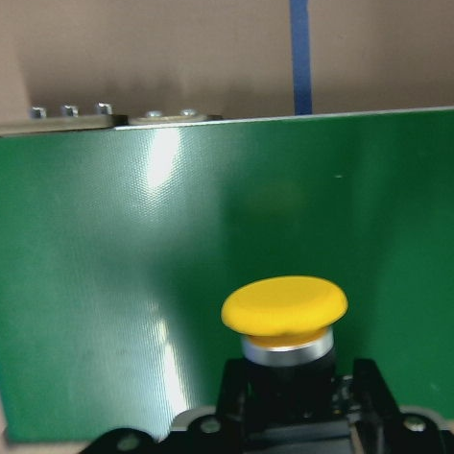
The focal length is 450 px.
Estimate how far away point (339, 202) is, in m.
0.196
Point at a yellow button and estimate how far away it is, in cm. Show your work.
Pixel: (285, 307)
Edge pixels: (223, 308), (346, 308)
Size in pixels = 346 - 223 = 123 px
Actual size: about 4.3 cm
Distance from the camera = focal length * actual size / size in pixels = 450 * 4.3 / 123 = 15.7 cm
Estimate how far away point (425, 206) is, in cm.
19.7
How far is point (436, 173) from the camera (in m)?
0.193
